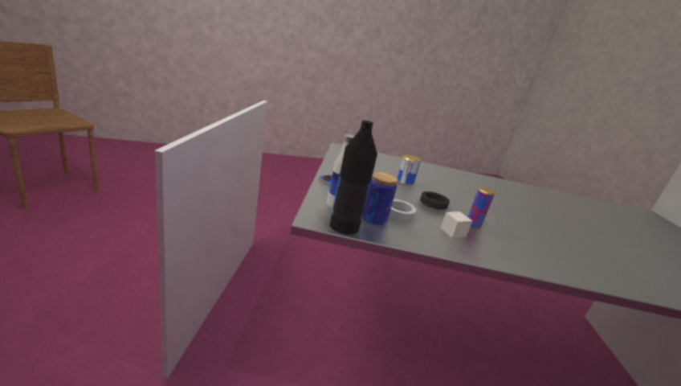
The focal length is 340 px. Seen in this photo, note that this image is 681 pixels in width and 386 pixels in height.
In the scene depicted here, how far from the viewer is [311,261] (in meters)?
2.03

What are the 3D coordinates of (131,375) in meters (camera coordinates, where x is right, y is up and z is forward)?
(-0.745, -0.648, 1.219)

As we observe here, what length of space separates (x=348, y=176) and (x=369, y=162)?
6.6 cm

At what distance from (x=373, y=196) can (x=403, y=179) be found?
1.395 feet

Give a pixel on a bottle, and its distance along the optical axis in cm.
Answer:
(354,181), 89.0 cm

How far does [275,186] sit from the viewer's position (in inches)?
114.04

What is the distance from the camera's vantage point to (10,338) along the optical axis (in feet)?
4.12

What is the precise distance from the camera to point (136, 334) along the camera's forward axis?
137.1 centimetres

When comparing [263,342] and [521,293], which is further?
[521,293]

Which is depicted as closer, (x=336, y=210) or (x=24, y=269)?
(x=336, y=210)

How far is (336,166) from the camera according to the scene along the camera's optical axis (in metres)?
1.05

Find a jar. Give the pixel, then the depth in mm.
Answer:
(380, 198), 1002 mm

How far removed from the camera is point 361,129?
0.87 m

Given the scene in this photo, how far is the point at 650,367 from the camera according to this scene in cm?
158.9

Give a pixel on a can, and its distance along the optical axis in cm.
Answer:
[409, 170], 137.6 cm

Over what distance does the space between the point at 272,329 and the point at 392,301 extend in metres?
0.67

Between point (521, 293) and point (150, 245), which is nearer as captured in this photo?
point (150, 245)

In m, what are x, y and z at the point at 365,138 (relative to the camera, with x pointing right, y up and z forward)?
(0.064, 0.137, 0.866)

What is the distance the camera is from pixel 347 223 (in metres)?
0.94

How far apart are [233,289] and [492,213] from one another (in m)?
1.25
